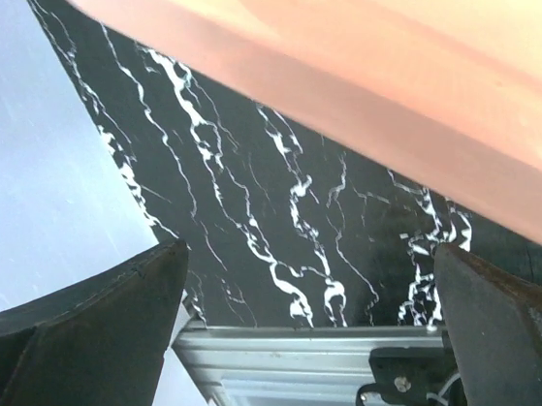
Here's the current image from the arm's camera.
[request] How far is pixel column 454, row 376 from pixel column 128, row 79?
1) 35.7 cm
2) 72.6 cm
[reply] 1
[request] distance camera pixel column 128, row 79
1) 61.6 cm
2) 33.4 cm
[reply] 2
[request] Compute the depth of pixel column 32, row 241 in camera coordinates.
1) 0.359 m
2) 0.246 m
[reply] 1
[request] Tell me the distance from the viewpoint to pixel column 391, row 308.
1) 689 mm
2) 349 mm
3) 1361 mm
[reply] 2
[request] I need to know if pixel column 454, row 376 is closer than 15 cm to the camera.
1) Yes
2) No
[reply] 2
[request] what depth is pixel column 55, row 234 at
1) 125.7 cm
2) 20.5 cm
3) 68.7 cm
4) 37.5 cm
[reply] 4
